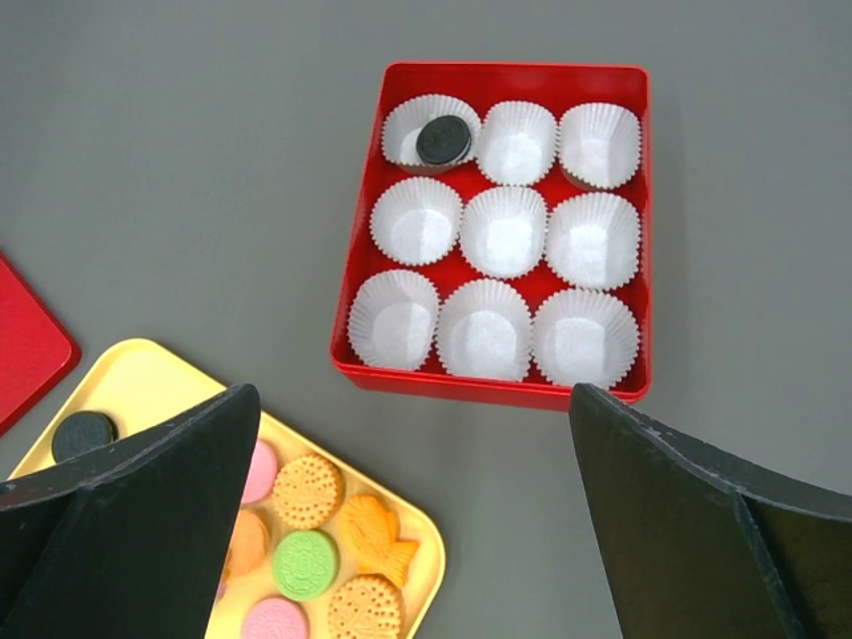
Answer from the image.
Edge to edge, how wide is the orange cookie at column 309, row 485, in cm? 4.9 cm
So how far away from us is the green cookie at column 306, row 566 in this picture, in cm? 34.0 cm
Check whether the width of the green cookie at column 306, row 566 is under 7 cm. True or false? true
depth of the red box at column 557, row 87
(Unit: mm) 413 mm
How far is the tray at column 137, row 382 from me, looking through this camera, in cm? 40.4 cm
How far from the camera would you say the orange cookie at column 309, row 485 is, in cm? 35.2 cm
